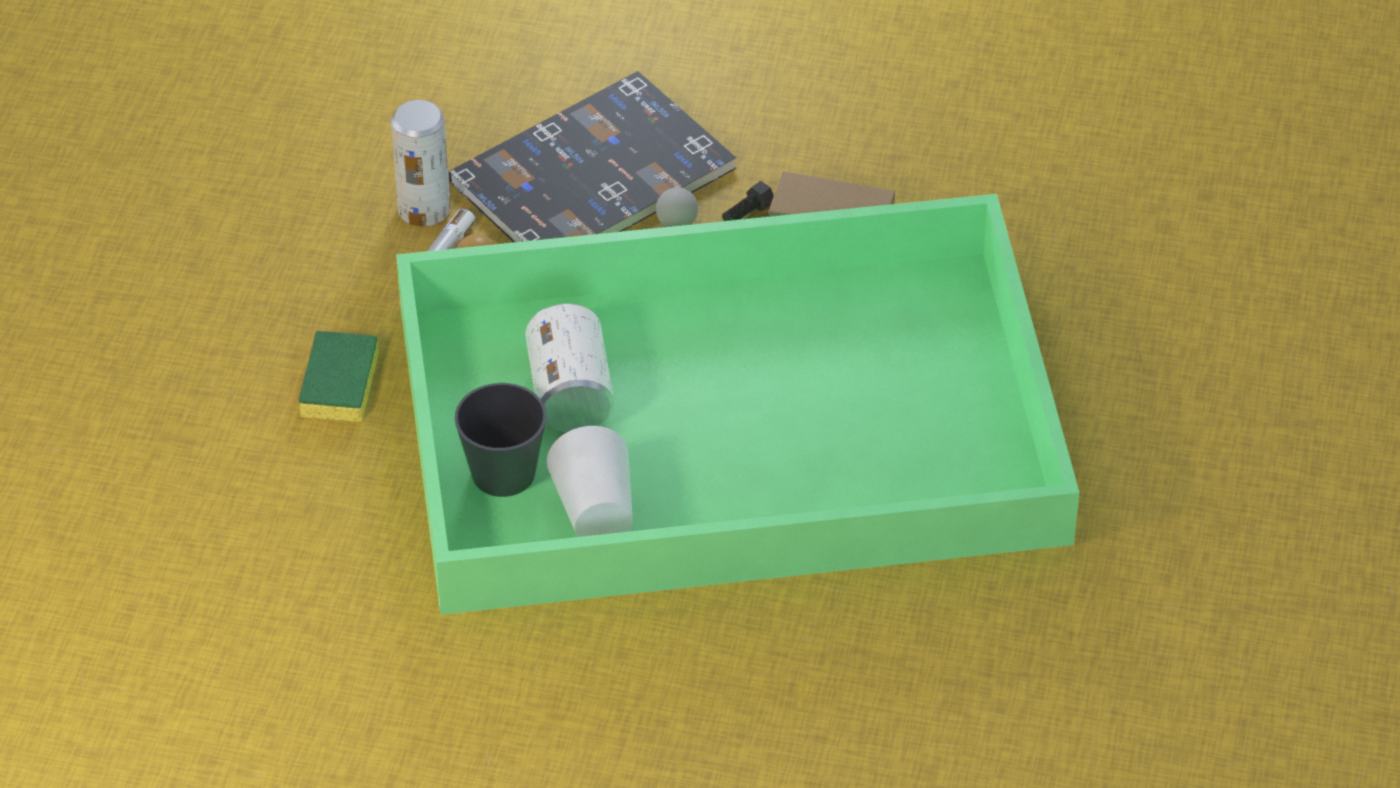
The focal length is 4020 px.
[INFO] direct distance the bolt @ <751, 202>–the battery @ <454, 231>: 1 ft
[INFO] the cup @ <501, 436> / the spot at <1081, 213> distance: 2 ft
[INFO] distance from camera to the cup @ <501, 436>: 13 ft
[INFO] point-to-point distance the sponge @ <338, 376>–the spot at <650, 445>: 1 ft
